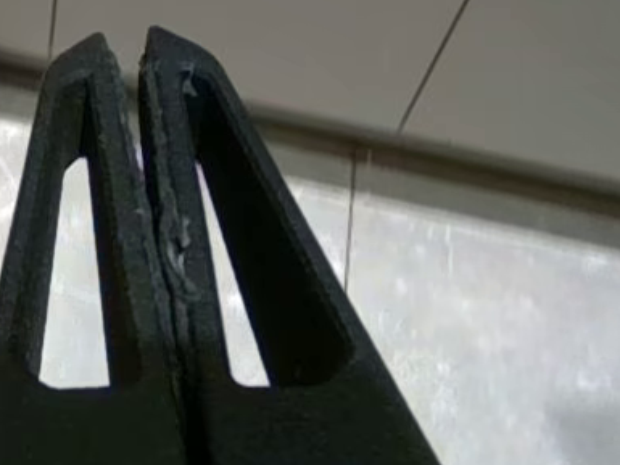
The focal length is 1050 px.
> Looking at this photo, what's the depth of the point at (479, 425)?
Somewhere near 980 millimeters.
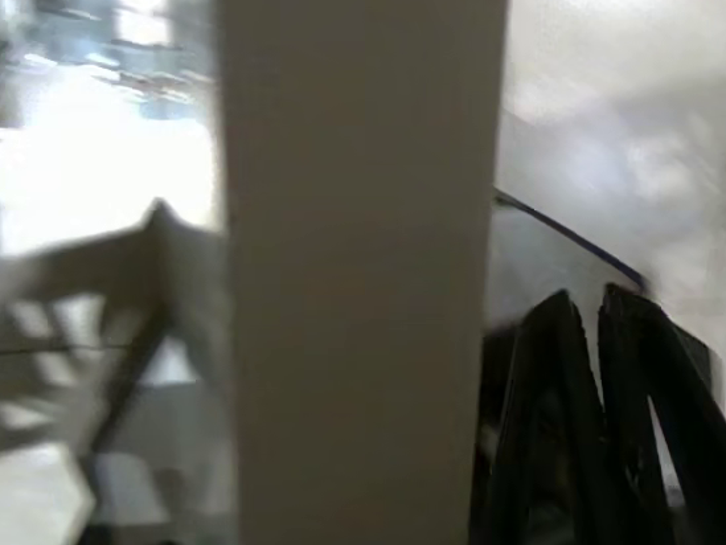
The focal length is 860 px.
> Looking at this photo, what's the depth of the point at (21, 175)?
Somewhere near 807 millimeters.
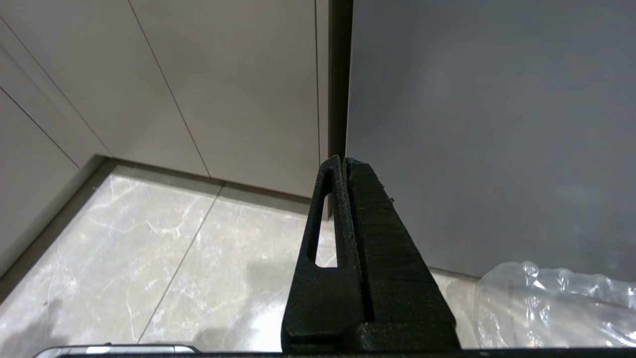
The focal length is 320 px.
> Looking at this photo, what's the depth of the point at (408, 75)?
Somewhere near 410 millimeters.
